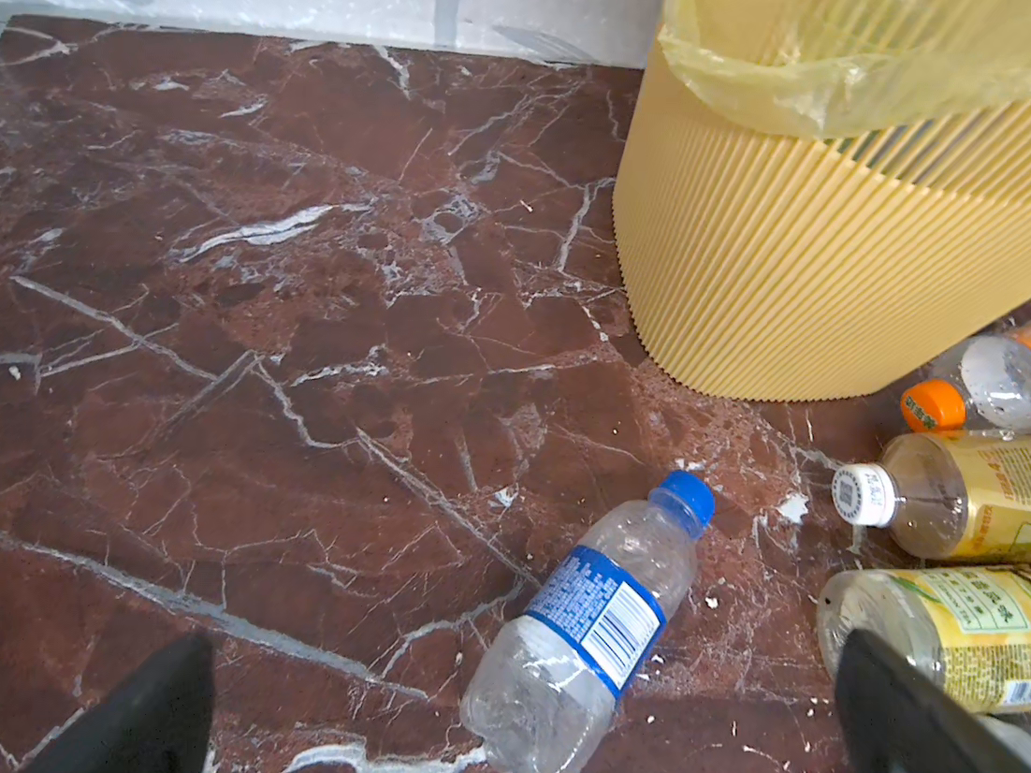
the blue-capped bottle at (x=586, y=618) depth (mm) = 276
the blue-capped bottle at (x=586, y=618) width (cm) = 5
